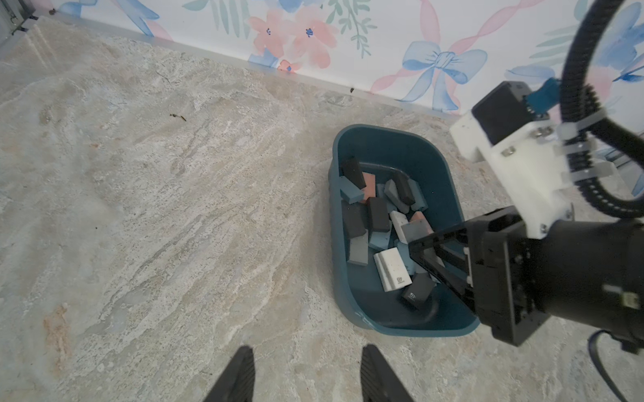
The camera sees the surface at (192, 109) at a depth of 15.2 inches.
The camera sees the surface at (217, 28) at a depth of 17.4 inches.
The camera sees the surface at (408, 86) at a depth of 21.0 inches.
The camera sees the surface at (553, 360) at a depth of 14.4 inches.
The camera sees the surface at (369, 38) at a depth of 18.1 inches.
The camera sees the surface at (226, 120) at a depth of 15.4 inches.
